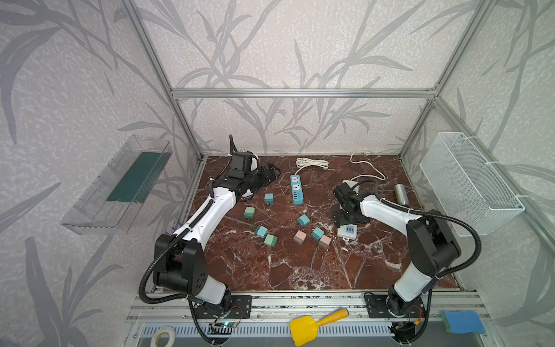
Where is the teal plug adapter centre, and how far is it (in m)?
(303, 220), 0.959 m
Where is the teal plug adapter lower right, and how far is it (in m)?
(318, 233), 0.918 m
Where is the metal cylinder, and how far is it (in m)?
(402, 197), 1.027 m
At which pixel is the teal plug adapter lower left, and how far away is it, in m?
(262, 231), 0.925 m
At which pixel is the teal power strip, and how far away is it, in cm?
(296, 185), 107.5 cm
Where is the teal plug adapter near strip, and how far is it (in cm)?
(269, 198), 103.2 cm
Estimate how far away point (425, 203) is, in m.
1.09
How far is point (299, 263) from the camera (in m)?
0.86
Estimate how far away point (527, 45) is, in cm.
62.1
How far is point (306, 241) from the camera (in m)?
0.92
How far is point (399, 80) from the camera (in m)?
0.95
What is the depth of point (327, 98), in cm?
102.8
